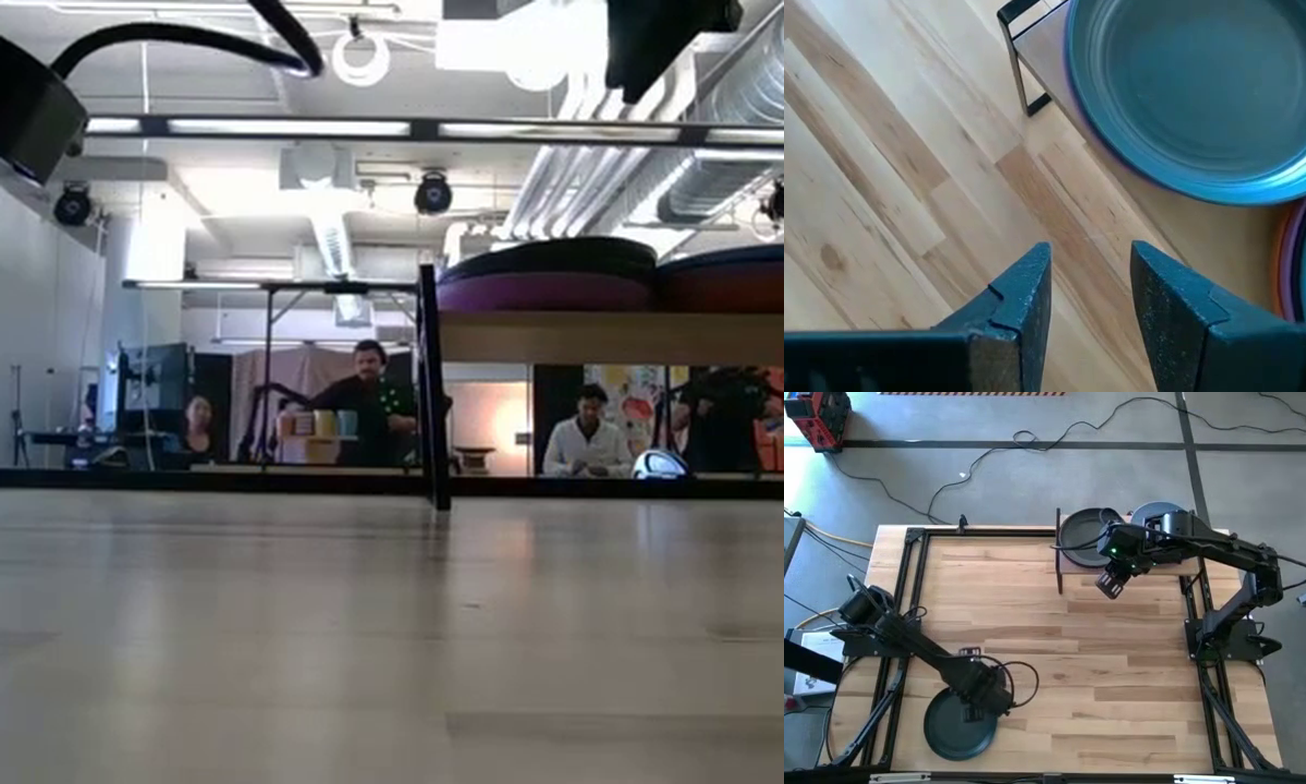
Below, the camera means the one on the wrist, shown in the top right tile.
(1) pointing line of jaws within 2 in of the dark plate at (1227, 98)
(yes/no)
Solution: no
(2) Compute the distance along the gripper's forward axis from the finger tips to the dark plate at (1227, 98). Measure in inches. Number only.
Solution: 5.3
